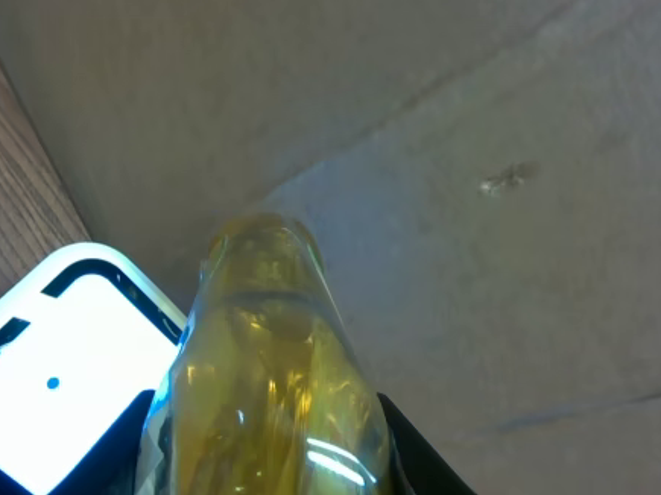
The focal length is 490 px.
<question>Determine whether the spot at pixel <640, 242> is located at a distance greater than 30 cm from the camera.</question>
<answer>No.</answer>
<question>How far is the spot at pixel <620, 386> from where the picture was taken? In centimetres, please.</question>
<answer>I'd say 20.2 cm.</answer>
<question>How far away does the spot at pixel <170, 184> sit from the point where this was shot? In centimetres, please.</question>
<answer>27.2 cm, roughly.</answer>
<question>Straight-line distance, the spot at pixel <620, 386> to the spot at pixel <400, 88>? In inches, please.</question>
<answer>Roughly 5.7 in in a straight line.</answer>
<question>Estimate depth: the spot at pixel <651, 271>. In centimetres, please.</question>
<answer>About 19.0 cm from the camera.</answer>
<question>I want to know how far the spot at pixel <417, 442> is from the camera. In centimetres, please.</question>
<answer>7.4 cm, roughly.</answer>
